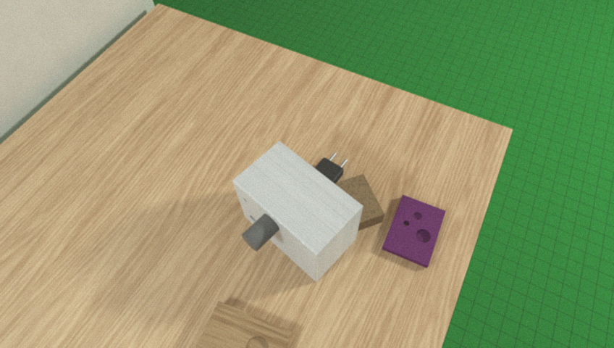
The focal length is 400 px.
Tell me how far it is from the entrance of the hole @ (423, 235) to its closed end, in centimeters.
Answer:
About 0.5 centimetres
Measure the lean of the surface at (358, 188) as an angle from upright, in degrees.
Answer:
About 90 deg
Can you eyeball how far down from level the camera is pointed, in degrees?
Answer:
About 59 deg
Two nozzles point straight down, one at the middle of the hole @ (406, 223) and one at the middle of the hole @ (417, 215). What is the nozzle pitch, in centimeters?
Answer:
About 1.9 centimetres
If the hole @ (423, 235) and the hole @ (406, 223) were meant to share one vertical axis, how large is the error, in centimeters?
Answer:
About 2.6 centimetres
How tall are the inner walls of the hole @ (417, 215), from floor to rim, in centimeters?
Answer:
About 0.3 centimetres
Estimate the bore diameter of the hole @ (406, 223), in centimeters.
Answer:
About 0.7 centimetres
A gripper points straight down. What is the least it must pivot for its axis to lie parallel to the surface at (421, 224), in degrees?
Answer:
About 90 deg
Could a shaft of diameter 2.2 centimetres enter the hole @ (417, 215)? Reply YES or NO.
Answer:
NO
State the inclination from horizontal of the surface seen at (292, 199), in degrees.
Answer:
About 0 deg
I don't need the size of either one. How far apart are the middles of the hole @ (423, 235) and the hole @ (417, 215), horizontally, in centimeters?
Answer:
About 2.8 centimetres
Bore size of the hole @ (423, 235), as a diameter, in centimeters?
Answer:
About 1.9 centimetres
